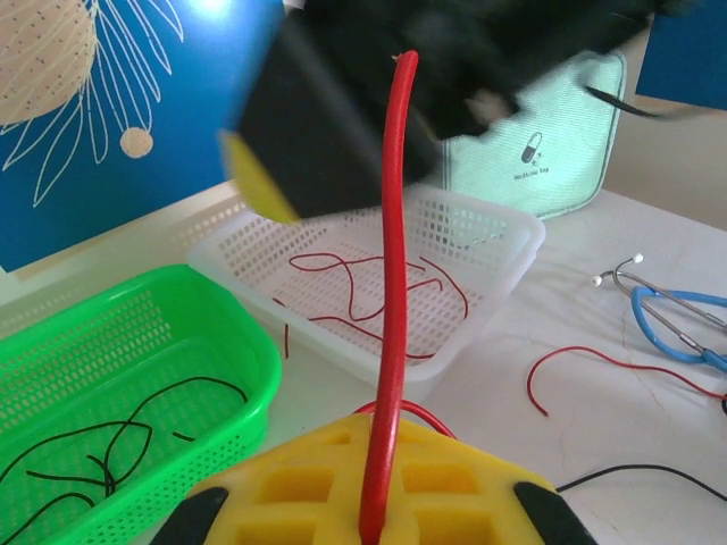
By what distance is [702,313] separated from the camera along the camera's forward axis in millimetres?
477

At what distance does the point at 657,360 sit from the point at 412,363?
247 mm

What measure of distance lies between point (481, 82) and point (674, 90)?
665mm

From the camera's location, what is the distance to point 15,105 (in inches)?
17.41

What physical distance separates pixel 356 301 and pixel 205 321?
18.3 centimetres

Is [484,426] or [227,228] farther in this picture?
[227,228]

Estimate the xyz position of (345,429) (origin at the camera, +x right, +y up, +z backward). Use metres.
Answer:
(-0.003, -0.029, -0.083)

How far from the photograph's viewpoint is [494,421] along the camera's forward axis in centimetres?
42.2

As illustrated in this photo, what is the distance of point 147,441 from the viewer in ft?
1.460

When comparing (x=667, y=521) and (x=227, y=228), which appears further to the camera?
(x=227, y=228)

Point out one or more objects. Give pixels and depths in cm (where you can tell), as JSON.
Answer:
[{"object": "single red cable", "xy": [394, 261]}, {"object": "white basket", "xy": [499, 234], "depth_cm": 51.7}]

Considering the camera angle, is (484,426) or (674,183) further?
(674,183)

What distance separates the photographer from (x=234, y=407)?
1.538 ft

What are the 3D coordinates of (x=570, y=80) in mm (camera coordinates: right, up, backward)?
(245, 227, -524)

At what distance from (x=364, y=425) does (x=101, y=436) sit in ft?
1.595

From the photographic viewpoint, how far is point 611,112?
0.574 metres

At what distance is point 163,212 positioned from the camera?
57.9 cm

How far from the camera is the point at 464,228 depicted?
0.548 meters
